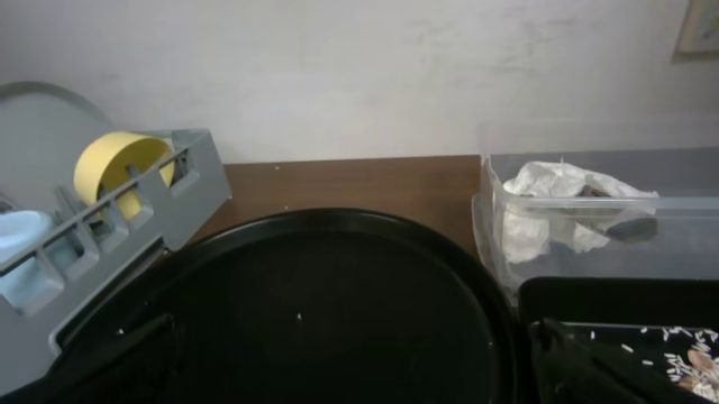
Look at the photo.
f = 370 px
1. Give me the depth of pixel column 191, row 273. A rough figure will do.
~40 cm
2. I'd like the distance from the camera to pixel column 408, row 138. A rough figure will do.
~60 cm
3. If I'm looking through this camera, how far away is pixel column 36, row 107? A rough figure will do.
~45 cm
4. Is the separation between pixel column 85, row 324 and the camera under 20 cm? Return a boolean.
false
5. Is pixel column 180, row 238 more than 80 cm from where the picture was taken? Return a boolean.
false
